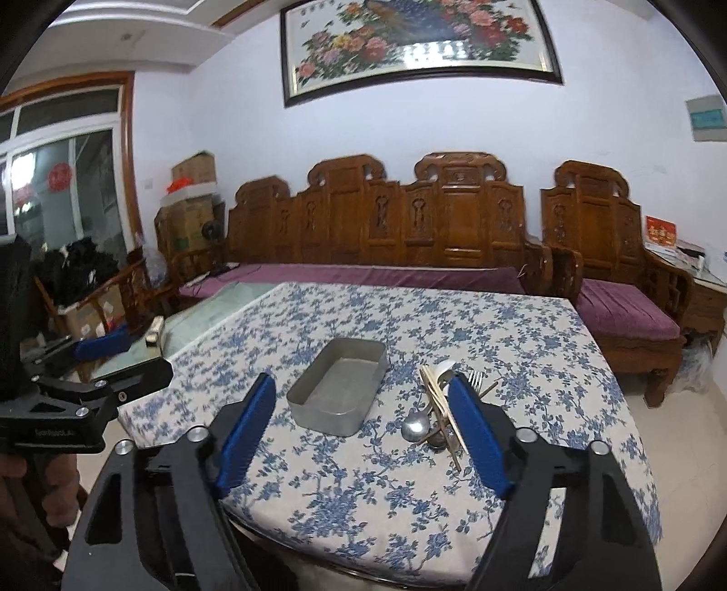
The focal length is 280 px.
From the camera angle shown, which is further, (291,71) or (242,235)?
(242,235)

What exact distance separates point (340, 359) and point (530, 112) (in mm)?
1612

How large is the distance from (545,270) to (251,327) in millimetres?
979

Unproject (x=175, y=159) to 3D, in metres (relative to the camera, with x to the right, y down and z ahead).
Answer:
(-1.724, -1.362, 1.893)

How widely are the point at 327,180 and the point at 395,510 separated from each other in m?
1.759

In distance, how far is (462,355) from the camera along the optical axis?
0.571 metres

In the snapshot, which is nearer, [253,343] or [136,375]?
[136,375]

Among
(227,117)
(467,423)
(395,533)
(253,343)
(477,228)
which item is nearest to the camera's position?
(467,423)

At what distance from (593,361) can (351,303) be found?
2.300ft

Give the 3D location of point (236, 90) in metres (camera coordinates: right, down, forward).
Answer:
(-1.034, -1.785, 1.617)

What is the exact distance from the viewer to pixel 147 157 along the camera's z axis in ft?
5.391

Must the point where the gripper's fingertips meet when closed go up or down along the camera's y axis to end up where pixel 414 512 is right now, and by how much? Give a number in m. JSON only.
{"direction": "down", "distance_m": 0.217}

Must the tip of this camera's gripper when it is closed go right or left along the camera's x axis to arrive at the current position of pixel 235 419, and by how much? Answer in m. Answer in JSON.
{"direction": "left", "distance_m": 0.046}

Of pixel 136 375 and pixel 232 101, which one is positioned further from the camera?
pixel 232 101

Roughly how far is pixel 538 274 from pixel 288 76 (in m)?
1.997

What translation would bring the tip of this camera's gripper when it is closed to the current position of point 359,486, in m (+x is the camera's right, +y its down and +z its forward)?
(-0.005, 0.204, 0.192)

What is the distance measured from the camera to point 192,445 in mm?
69

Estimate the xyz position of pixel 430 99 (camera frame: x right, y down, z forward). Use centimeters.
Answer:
(39.5, -119.4, 125.3)

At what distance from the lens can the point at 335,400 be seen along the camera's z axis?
0.485 m

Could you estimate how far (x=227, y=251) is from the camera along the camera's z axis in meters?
2.104

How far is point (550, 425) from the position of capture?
0.352 m

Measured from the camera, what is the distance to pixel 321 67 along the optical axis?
135.2cm

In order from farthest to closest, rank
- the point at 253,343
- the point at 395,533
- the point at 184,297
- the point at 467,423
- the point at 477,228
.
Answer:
the point at 184,297 → the point at 477,228 → the point at 253,343 → the point at 395,533 → the point at 467,423

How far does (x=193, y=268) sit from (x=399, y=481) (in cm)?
201.8

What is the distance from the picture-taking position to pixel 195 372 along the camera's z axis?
583 mm

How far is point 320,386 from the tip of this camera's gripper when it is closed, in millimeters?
419

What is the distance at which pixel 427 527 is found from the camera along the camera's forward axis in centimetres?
25.2
